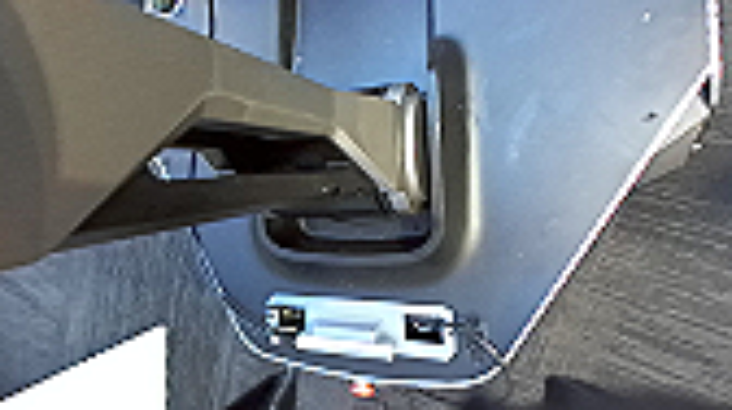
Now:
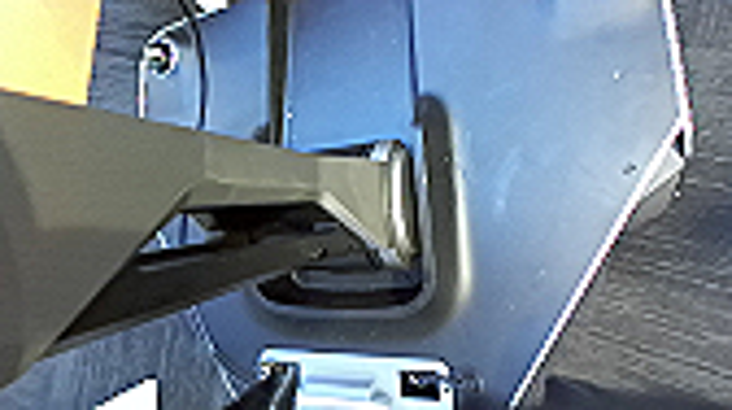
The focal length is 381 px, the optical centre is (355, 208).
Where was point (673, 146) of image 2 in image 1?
[699, 94]
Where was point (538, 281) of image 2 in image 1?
[547, 231]
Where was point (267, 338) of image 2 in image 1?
[276, 283]
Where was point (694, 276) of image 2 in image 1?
[704, 237]
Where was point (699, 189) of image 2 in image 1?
[717, 149]
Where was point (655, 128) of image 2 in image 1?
[681, 75]
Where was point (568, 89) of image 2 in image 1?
[593, 33]
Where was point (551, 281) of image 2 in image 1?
[559, 232]
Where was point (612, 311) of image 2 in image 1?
[616, 269]
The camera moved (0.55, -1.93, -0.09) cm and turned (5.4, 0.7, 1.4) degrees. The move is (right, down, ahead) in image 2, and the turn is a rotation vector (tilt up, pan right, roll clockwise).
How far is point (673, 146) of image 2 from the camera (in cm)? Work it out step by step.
Same point in image 1: (699, 94)
Lens distortion: small
Corrected for the turn = (699, 94) rotated by (-5.4, -0.7, -1.4) degrees = (680, 125)
Shift in y = 125 − 146 = -21 px
Pixels from centre = 125 − 208 = -83 px
Depth = (focal length × move down − pixels from centre × move ahead) ÷ shift = (381 × (-1.93) − (-83) × (-0.09)) ÷ (-21) = (-735.33 − 7.47) ÷ (-21) = -742.8 ÷ (-21) = 35.4 cm
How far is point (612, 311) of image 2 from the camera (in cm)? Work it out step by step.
Same point in image 1: (616, 269)
Lens distortion: small
Corrected for the turn = (616, 269) rotated by (-5.4, -0.7, -1.4) degrees = (616, 299)
Shift in y = 299 − 311 = -12 px
Pixels from centre = 299 − 208 = 91 px
Depth = (focal length × move down − pixels from centre × move ahead) ÷ shift = (381 × (-1.93) − 91 × (-0.09)) ÷ (-12) = (-735.33 − (-8.19)) ÷ (-12) = -727.14 ÷ (-12) = 60.6 cm
